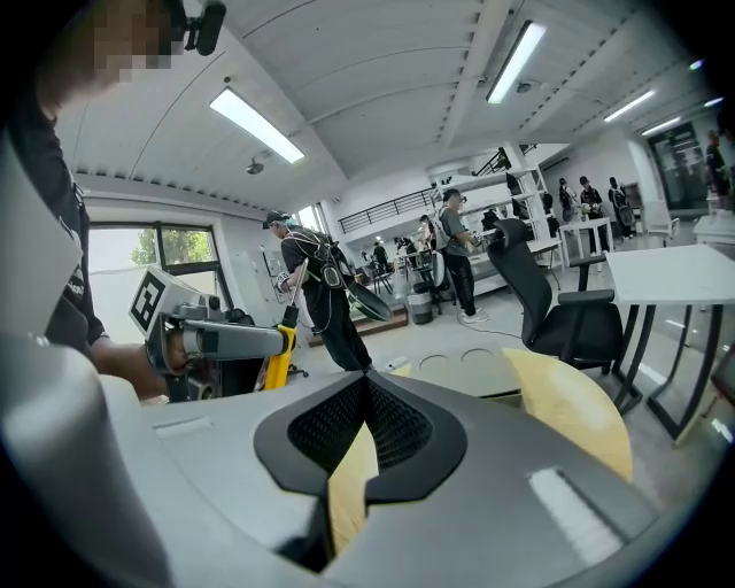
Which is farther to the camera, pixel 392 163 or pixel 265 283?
pixel 392 163

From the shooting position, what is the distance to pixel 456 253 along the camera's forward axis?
6.450 feet

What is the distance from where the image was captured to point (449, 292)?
9.290ft

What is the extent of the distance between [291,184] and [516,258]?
131.27 inches

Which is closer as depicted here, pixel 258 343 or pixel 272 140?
pixel 258 343

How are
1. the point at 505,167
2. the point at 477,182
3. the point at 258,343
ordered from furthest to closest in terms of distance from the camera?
the point at 505,167
the point at 477,182
the point at 258,343

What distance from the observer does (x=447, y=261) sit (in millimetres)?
2082

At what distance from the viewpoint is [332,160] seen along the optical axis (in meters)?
2.185

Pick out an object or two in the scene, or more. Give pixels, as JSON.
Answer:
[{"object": "screwdriver", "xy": [277, 361]}]

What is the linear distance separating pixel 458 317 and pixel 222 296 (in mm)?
3630

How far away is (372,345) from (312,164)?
9.562ft

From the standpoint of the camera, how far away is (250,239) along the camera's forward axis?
112.05 inches

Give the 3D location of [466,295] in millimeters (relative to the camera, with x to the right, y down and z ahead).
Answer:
(1277, 101, 2067)

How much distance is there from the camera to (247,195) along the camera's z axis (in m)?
2.458

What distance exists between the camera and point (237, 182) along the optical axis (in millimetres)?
1990

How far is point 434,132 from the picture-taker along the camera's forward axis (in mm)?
2270

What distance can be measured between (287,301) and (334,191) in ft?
7.427

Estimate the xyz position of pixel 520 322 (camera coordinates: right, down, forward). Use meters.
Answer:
(1.750, 0.393, 1.593)
